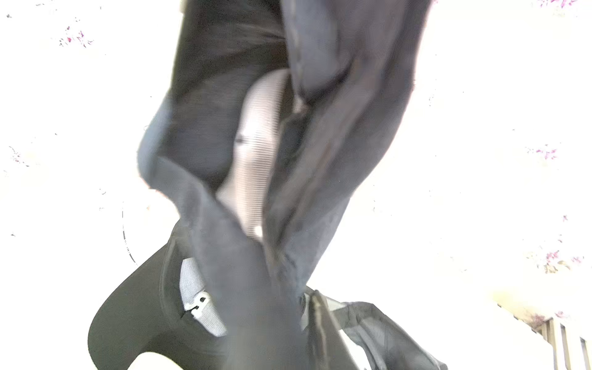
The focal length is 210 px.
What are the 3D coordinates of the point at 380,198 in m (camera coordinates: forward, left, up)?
(0.650, -0.274, -0.046)

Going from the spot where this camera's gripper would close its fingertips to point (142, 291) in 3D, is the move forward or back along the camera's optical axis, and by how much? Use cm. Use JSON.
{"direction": "forward", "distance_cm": 17.2}

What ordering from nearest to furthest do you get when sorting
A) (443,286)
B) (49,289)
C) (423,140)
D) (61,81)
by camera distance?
1. (49,289)
2. (61,81)
3. (443,286)
4. (423,140)

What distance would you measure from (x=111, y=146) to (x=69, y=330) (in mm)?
294

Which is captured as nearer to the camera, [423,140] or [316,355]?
[316,355]

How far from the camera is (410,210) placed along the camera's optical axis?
1.944ft

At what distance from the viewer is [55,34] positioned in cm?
30.4

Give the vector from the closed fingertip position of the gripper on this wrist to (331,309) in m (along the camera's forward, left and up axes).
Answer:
(0.259, -0.067, -0.152)

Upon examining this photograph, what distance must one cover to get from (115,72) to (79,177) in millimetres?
199

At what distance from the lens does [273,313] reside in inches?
3.18

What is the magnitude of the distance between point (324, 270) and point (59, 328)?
401mm

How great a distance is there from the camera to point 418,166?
1.811ft

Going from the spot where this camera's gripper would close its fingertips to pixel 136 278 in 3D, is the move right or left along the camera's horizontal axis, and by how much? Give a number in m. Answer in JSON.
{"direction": "left", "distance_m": 0.200}

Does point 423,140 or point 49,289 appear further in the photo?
point 423,140

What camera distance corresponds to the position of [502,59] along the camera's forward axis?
39.9cm

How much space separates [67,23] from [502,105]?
0.765 meters

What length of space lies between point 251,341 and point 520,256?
64.9 centimetres

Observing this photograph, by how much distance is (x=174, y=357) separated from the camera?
255 millimetres

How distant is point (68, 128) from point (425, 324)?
0.708 m

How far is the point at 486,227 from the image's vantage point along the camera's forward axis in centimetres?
48.1

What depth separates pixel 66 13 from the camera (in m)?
0.301

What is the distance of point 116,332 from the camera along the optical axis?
249 mm

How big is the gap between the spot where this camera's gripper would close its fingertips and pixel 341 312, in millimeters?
289

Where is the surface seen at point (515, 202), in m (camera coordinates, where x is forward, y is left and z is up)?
(0.436, -0.470, -0.040)

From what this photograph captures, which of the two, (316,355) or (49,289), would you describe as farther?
(49,289)

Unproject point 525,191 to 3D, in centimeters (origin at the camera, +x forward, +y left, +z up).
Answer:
(42.2, -47.5, -1.7)

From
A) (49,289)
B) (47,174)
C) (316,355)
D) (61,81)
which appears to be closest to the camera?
(316,355)
